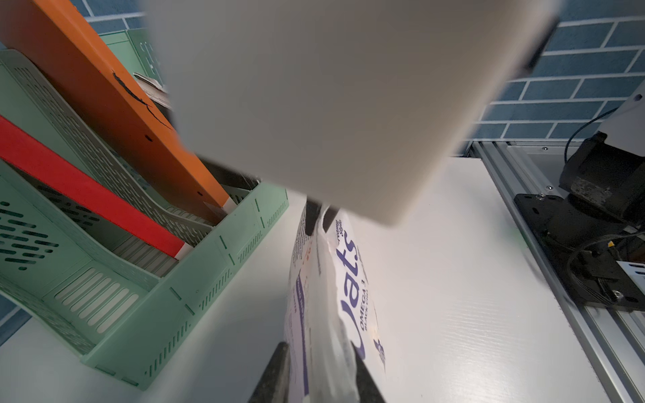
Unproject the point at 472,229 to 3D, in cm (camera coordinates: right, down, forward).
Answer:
(25.8, 2.1, 36.9)

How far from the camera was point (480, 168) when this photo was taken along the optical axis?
0.482 metres

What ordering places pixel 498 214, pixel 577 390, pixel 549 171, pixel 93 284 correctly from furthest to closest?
1. pixel 549 171
2. pixel 498 214
3. pixel 93 284
4. pixel 577 390

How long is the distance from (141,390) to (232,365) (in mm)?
100

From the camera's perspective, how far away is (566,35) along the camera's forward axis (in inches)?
16.07

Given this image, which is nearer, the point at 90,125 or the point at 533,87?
the point at 90,125

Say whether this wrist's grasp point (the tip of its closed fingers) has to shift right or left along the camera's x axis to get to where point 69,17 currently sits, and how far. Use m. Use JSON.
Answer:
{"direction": "left", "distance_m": 0.164}

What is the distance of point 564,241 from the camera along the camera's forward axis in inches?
12.91

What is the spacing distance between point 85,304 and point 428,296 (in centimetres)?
47.8

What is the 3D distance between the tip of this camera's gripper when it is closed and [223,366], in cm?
22.3

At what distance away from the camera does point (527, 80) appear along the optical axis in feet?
1.523

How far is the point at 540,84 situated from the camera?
18.23 inches

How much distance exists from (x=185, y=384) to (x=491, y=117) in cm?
72.5

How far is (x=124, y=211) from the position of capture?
7.91 inches

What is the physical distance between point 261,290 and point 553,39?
66.0cm

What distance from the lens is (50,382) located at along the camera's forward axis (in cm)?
26.2

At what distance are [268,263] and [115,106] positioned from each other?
0.245 meters

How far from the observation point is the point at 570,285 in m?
0.289

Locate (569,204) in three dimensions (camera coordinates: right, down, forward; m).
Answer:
(0.359, -0.017, 0.318)

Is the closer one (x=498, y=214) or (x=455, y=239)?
(x=455, y=239)

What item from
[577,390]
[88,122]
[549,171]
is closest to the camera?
[577,390]

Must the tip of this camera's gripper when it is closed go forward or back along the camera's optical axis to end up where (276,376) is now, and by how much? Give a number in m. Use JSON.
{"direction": "back", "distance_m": 0.028}

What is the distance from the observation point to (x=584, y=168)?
28.3 cm

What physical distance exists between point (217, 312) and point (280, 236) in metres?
0.141

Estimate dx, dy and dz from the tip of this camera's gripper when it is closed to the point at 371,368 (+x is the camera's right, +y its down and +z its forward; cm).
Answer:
(4.1, 5.4, 7.0)

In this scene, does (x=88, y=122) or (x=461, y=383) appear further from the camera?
(x=88, y=122)

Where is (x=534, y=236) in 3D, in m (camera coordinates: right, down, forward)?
(0.341, 0.029, 0.349)
